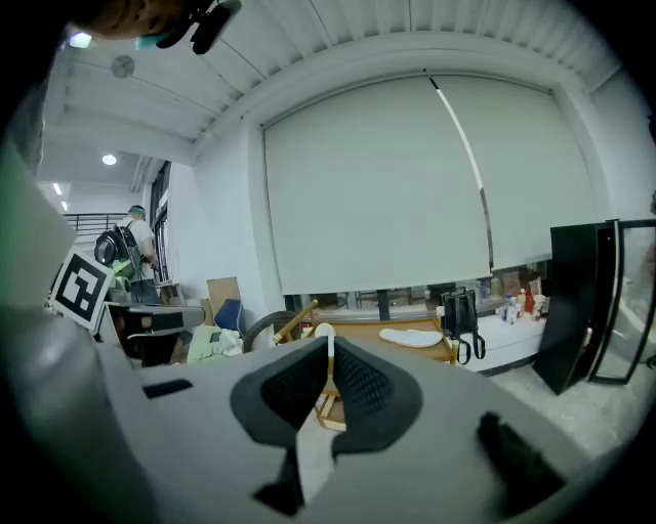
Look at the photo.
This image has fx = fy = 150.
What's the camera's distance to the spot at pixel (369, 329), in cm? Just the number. 74.7
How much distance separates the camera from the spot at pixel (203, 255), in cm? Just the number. 157.7
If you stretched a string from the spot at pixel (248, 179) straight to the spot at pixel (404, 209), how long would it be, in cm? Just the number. 132.7
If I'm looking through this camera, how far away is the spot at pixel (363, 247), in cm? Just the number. 112.9
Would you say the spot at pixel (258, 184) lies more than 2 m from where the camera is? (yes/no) No.
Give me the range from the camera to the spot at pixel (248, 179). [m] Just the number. 1.201
